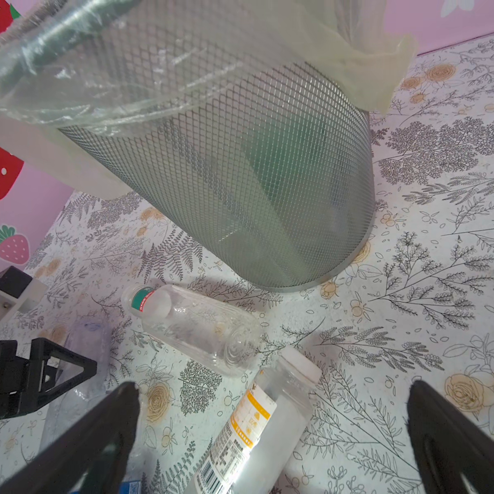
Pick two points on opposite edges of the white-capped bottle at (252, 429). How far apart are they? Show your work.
Real size ≈ 5.7 cm
Endpoints: (231, 416), (291, 453)
Size in pixels = √((291 - 231)² + (453 - 416)²) = 70 px
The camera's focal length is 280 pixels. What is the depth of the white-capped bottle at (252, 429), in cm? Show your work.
Distance from the camera = focal length · real size / size in pixels = 280 · 5.7 / 70 = 22.8 cm
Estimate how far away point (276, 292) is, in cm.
34.4
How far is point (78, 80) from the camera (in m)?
0.112
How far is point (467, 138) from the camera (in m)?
0.345
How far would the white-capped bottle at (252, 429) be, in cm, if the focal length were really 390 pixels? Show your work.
Distance from the camera = focal length · real size / size in pixels = 390 · 5.7 / 70 = 31.8 cm
